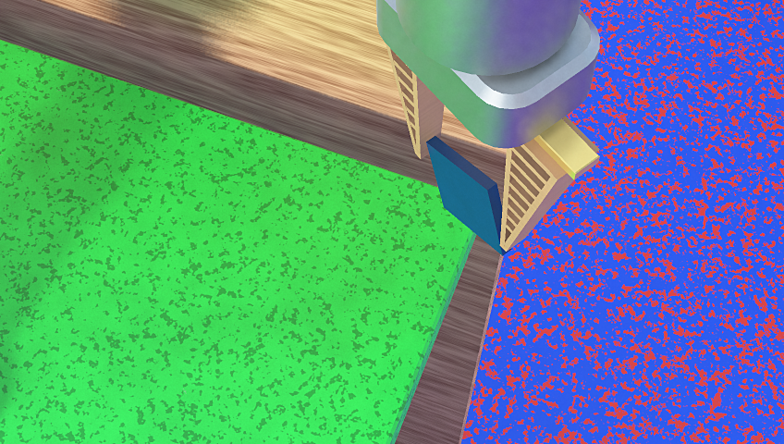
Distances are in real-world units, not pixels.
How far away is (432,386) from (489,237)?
22.18 inches

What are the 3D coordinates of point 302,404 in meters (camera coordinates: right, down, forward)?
(-0.050, 0.102, 0.744)

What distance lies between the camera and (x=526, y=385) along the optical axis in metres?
1.42

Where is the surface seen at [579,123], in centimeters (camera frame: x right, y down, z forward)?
(22.2, -11.7, 158.1)

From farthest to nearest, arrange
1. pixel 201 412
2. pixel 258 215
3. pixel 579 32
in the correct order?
pixel 258 215, pixel 201 412, pixel 579 32

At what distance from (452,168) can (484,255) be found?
32.2 cm

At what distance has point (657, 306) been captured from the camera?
1.47m

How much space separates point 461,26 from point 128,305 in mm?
360

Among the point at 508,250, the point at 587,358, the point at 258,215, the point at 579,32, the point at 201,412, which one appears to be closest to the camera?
the point at 579,32

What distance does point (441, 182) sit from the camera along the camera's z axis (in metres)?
0.68

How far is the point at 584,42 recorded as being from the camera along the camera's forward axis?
0.52 metres

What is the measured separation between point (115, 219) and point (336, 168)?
0.14 m

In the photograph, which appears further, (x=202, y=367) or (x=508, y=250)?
(x=202, y=367)

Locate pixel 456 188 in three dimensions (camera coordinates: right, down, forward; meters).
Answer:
(0.032, -0.017, 0.667)

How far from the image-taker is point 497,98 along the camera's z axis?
507mm

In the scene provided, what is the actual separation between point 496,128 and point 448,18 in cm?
5.8

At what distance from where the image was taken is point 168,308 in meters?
0.77

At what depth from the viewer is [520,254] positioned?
4.896 ft

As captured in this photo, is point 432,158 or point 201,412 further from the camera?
point 201,412

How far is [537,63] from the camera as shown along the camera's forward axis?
507 mm

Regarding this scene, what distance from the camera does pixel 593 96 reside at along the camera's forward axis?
160.0cm

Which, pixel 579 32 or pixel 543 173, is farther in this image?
pixel 543 173

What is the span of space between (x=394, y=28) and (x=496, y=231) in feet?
0.50
